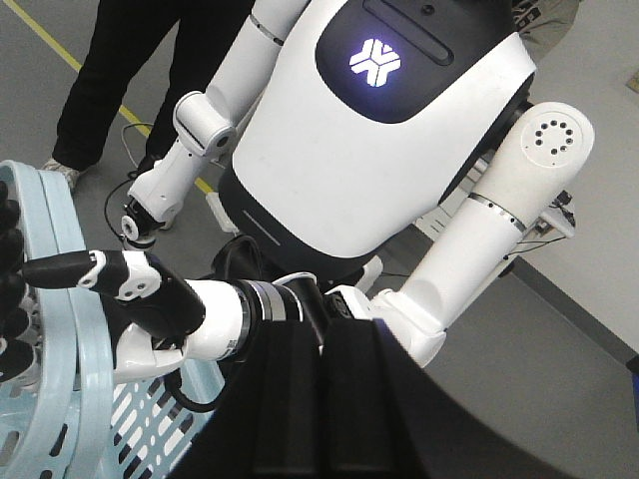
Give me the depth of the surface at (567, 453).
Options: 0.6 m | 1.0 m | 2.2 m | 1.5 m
2.2 m
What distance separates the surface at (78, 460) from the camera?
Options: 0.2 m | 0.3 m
0.3 m
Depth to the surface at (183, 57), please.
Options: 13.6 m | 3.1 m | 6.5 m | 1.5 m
1.5 m
